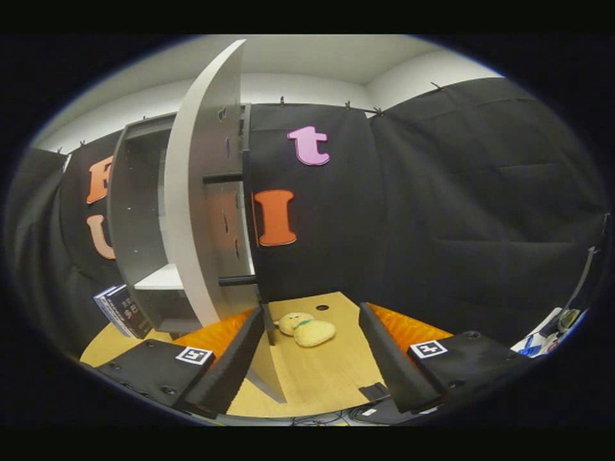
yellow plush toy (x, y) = (307, 330)
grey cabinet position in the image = (139, 218)
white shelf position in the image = (164, 280)
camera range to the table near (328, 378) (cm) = 44
